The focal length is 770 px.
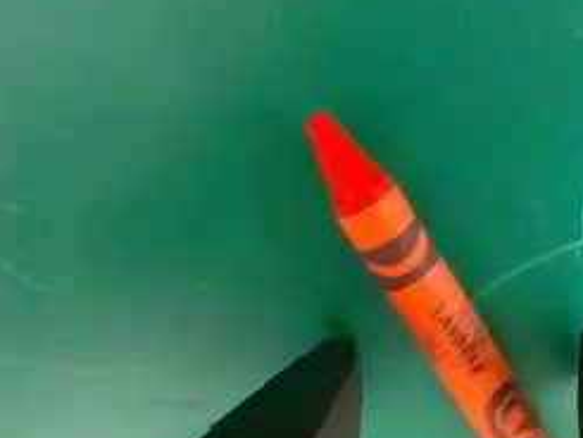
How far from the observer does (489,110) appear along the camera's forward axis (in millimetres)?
92

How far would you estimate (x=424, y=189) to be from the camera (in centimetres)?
9.5

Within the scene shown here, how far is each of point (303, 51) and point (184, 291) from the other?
34 millimetres

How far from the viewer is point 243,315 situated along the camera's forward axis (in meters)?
0.10

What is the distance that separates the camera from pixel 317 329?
0.333ft

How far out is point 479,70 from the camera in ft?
0.30

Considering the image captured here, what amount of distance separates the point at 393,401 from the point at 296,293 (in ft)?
0.07

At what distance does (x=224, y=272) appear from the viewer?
0.10 metres

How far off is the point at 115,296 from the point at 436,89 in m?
0.05

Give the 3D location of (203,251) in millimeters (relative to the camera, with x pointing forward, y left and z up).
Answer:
(99, 10, -4)

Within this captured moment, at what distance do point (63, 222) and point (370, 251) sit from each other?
0.124 ft

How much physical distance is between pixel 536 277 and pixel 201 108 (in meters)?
0.05

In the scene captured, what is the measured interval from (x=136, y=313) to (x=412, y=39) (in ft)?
0.16

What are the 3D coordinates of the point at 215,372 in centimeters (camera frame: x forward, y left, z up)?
(10.4, 1.0, -2.0)

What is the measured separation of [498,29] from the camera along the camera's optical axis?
90 millimetres

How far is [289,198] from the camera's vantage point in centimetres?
9.7

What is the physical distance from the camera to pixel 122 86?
0.308 feet

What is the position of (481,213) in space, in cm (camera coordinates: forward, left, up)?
(9.6, -2.4, 0.1)
